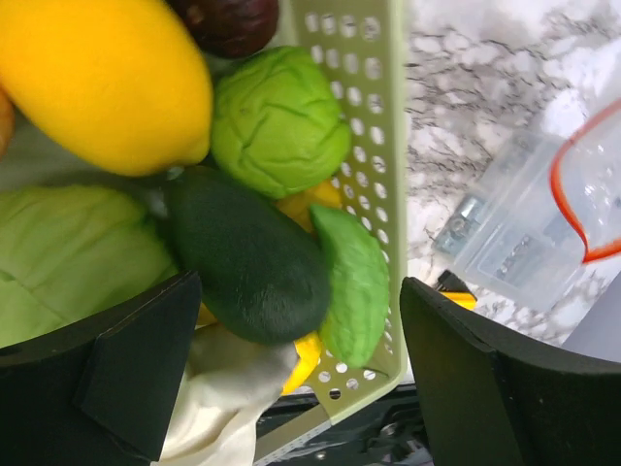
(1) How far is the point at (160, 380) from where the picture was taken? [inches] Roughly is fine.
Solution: 4
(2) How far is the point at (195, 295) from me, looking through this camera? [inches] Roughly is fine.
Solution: 6
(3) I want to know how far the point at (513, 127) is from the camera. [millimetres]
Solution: 319
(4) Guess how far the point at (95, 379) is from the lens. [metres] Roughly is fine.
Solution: 0.08
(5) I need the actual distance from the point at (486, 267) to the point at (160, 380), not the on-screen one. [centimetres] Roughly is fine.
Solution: 30
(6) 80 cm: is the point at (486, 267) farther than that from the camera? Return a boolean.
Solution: false
